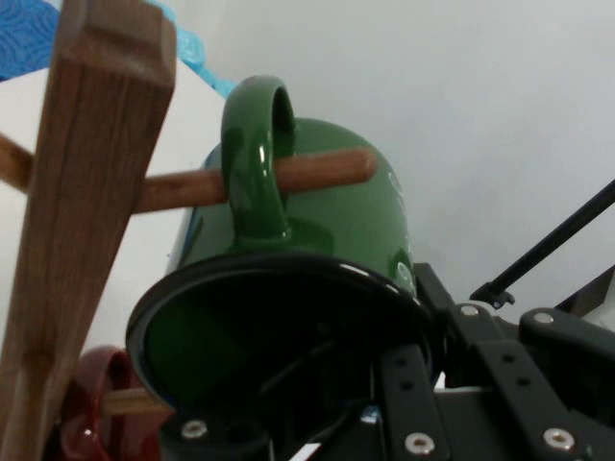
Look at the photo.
From the camera's point of view, is the spot at pixel (499, 84) or the peg at (317, 170) farther away? The spot at pixel (499, 84)
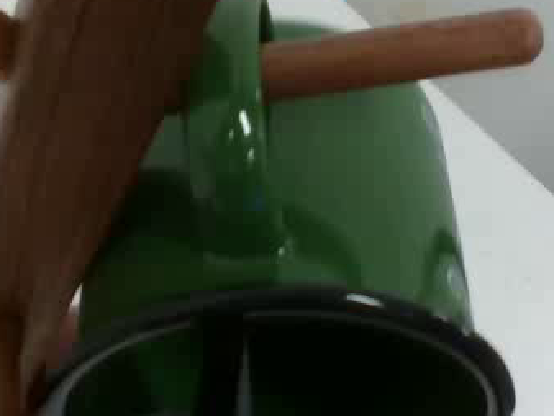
From the camera's point of view, is the spot at pixel (484, 190) or the spot at pixel (494, 125) farther away? The spot at pixel (494, 125)
